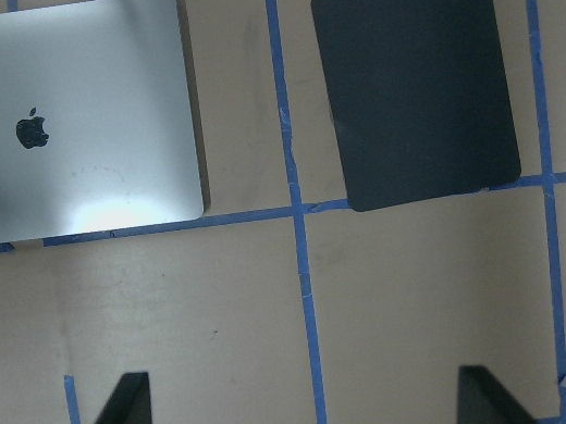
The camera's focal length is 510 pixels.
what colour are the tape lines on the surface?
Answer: dark blue
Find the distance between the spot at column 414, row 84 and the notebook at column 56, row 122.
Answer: 13.3 inches
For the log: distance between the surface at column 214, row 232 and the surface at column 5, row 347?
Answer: 9.5 inches
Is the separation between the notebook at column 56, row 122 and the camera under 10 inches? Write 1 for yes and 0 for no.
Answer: 0
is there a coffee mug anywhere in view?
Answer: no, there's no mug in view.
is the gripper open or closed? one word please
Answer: open
